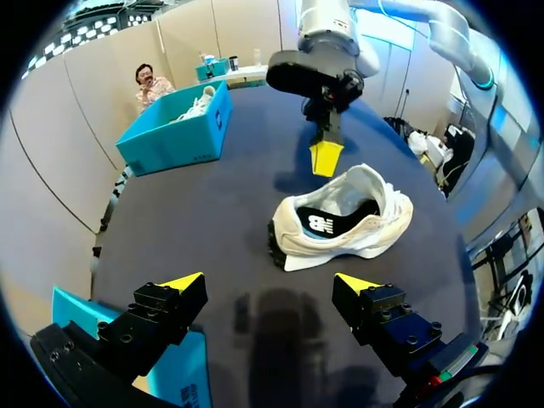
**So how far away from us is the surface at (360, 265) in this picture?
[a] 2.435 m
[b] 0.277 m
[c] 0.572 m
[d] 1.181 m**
b

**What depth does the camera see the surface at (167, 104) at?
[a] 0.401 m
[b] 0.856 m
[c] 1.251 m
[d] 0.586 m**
d

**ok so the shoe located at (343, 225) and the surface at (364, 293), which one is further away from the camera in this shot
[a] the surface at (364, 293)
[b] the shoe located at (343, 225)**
b

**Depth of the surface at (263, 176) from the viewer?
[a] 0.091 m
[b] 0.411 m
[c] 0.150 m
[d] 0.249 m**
b

